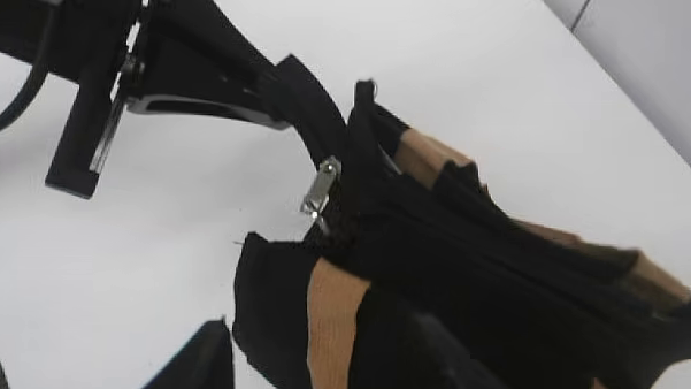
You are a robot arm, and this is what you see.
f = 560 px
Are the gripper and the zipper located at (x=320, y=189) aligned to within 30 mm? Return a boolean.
true
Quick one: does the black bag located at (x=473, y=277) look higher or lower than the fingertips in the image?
higher
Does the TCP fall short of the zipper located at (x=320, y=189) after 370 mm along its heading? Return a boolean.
false
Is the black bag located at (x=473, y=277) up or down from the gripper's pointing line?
down
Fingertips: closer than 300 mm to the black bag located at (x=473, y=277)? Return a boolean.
true
